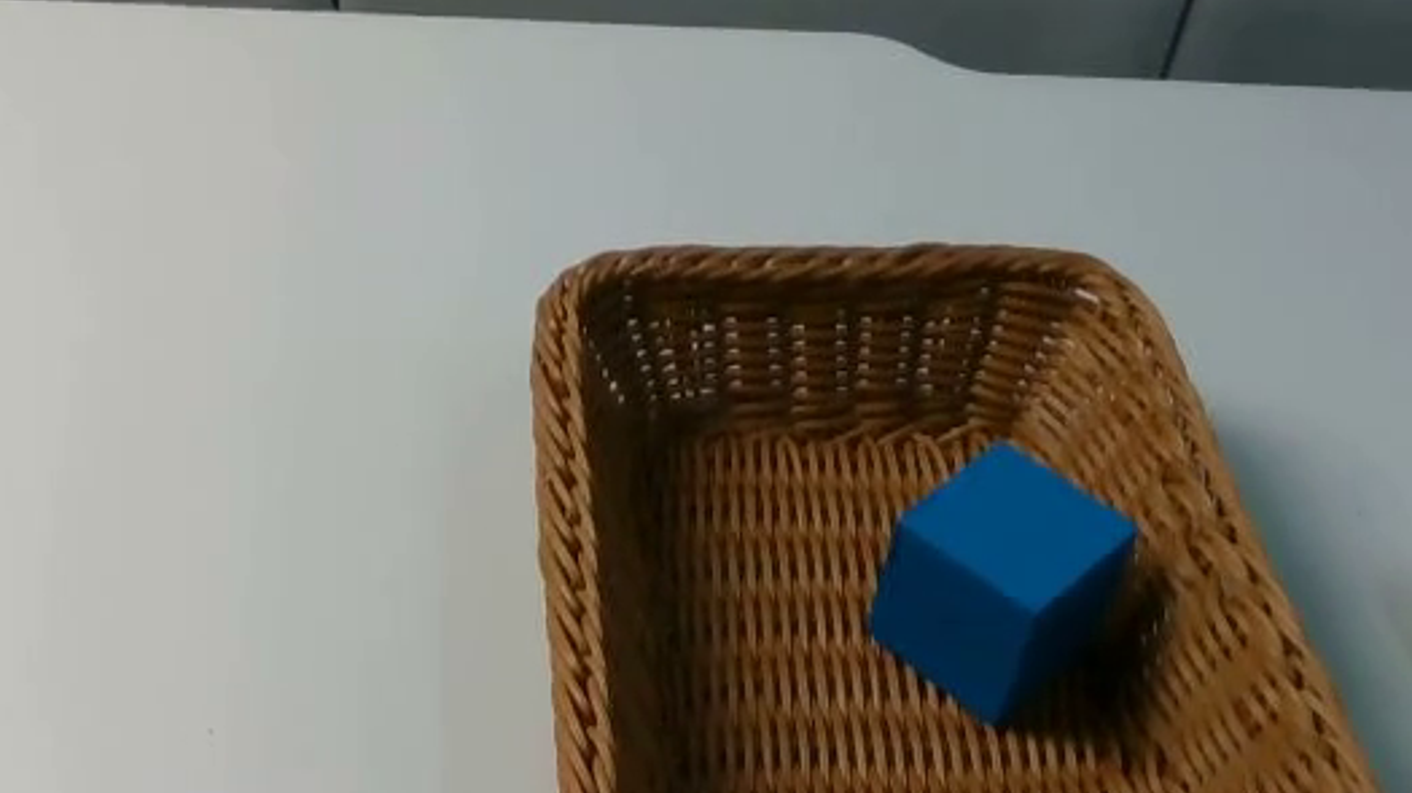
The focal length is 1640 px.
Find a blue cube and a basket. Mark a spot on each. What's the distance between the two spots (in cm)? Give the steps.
Blue cube: at (1001, 576), depth ≈ 45.2 cm
Basket: at (574, 678), depth ≈ 42.2 cm
Offset in the image plane ≈ 12.0 cm
Depth offset = 45.2 − 42.2 = 3.0 cm
Straight-line distance = √(offset in the image plane² + depth offset²) = √(12.0² + 3.0²) = 12.4 cm
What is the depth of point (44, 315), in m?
0.608
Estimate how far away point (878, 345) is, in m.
0.558
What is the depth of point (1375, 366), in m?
0.620
